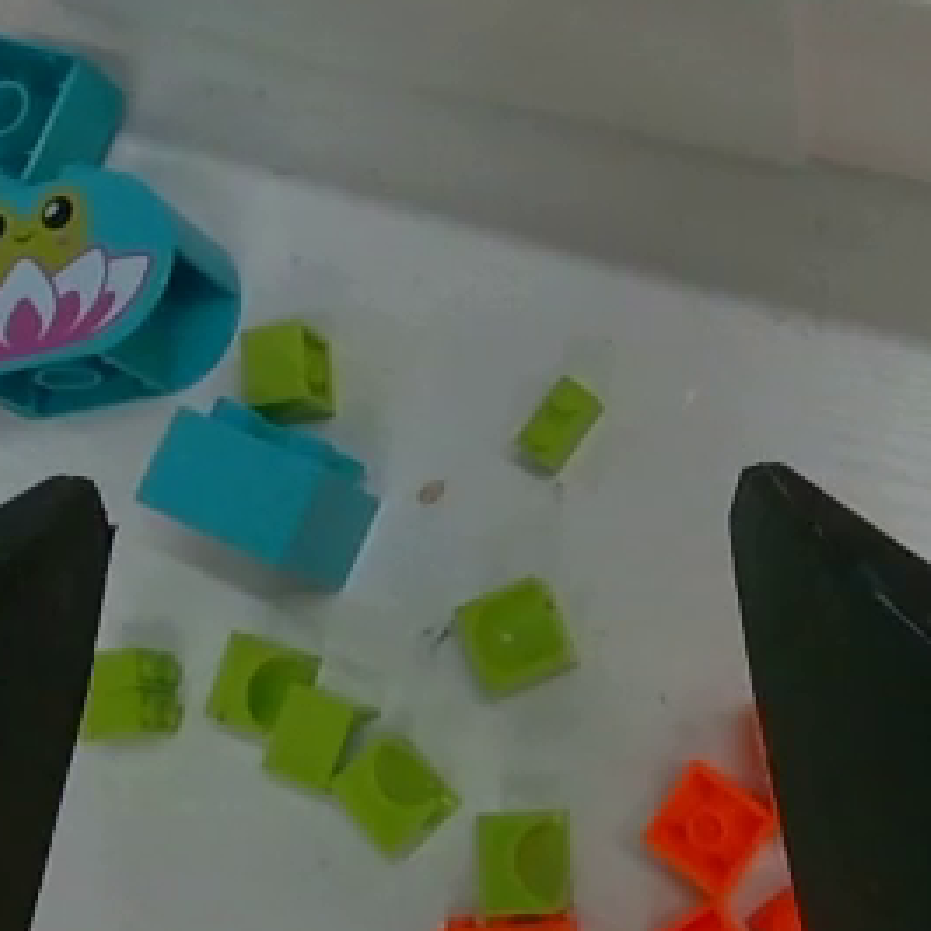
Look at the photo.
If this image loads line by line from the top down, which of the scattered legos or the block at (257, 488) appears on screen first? the block
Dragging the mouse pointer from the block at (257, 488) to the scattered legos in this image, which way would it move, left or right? right
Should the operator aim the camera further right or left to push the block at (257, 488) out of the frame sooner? right
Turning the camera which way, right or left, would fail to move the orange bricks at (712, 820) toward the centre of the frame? left
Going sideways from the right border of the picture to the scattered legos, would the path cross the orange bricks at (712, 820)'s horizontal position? yes
